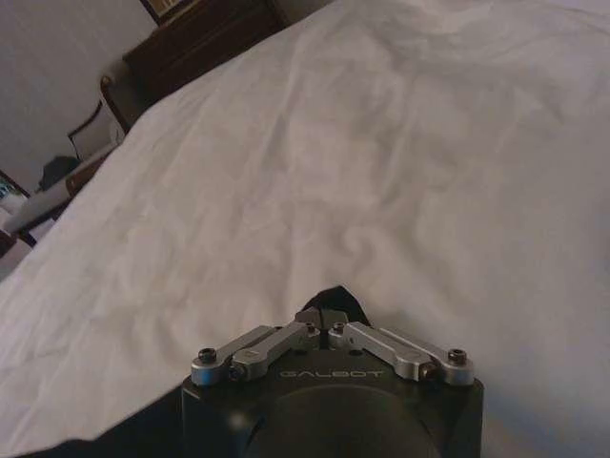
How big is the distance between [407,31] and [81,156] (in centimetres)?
383.1

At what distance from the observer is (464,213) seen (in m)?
0.261

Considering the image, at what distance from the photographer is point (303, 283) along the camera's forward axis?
0.306 meters

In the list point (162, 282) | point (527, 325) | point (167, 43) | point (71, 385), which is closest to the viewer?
point (527, 325)

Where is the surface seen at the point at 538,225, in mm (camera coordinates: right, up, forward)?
(144, 4, 224)

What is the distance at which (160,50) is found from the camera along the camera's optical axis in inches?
105.94

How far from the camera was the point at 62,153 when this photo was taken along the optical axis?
3664 mm

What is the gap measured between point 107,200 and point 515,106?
30.23 inches

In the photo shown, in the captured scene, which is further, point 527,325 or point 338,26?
point 338,26

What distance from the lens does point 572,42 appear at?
340mm

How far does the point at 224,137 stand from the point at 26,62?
3.583 metres

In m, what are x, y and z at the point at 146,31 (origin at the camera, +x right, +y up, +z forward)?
(-1.268, 1.653, 3.035)

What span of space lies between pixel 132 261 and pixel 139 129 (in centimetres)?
96.0

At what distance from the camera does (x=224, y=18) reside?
8.440 ft

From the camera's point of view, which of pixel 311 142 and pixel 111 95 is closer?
pixel 311 142

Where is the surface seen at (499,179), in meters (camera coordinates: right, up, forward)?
(0.144, 0.038, 0.268)

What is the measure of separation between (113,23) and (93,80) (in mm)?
541

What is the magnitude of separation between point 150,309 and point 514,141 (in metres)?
0.383

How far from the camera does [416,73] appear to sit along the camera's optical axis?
0.447m

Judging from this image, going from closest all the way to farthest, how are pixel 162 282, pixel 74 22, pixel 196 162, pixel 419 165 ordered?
pixel 419 165, pixel 162 282, pixel 196 162, pixel 74 22

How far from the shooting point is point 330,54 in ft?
2.101

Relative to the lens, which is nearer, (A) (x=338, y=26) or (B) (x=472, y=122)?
(B) (x=472, y=122)

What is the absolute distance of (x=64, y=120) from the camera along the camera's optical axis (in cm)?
347.7
